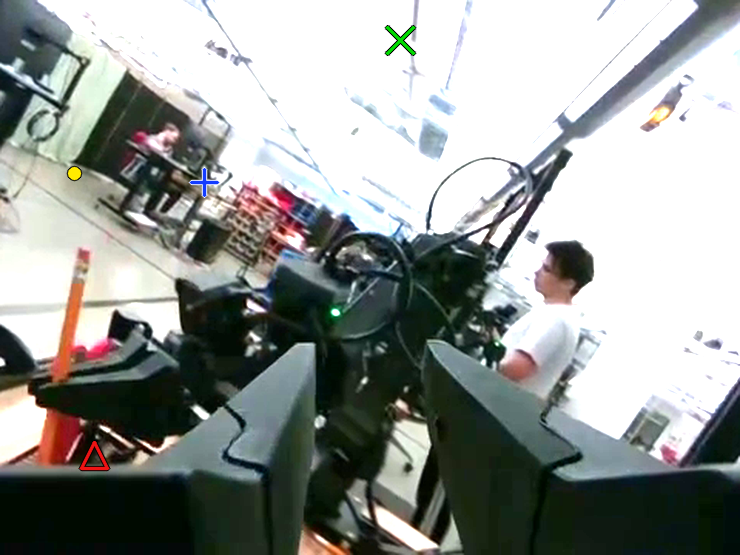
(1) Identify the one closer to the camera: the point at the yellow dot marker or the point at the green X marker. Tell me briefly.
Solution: I'd say the point at the green X marker.
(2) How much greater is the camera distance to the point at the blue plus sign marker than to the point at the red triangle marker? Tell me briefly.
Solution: Roughly 16.9 feet.
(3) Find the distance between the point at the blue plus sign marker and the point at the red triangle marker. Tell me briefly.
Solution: Around 18.2 feet, point to point.
